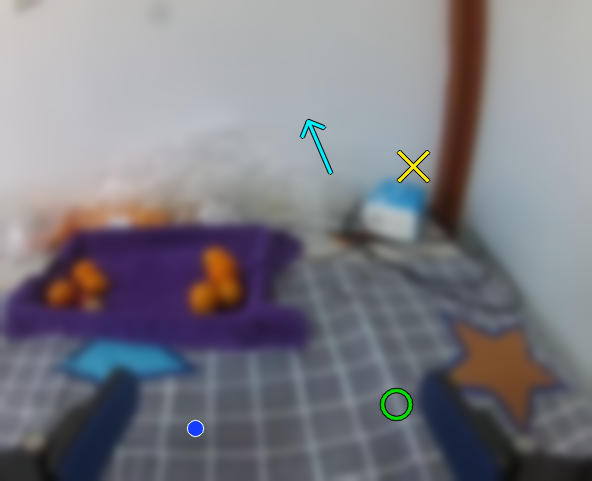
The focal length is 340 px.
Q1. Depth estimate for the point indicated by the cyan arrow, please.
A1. The point indicated by the cyan arrow sits about 60.1 cm away.

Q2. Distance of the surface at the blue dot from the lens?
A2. Approximately 25.3 cm.

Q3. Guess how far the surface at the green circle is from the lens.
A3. Roughly 26.4 cm.

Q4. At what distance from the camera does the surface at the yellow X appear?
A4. It's 67.0 cm away.

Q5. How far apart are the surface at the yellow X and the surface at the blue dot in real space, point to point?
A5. Looks like 62.2 cm.

